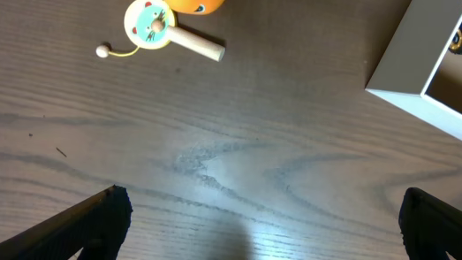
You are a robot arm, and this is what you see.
1. how should the end effector move to reach the wooden handle, relative to itself
Left 76mm, up 6mm, forward 203mm
